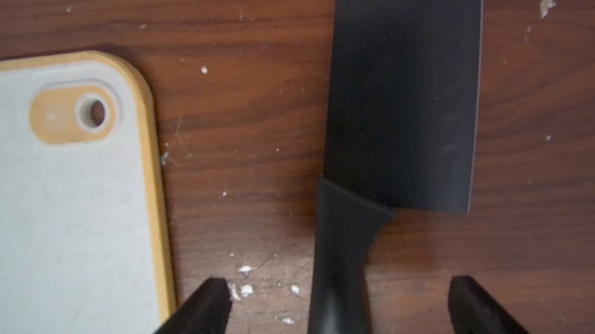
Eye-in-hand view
Which horizontal direction should the cutting board at [38, 201] be moved so that it is in the centre of the image, not off to one side?
Answer:
Right.
Which way does the cutting board at [38, 201] have to go in the picture to reach the knife at [403, 56]? Up or down?
Answer:
Up.
which way does the cutting board at [38, 201] need to move to get to the knife at [403, 56]? left or right?
Answer:
Right.
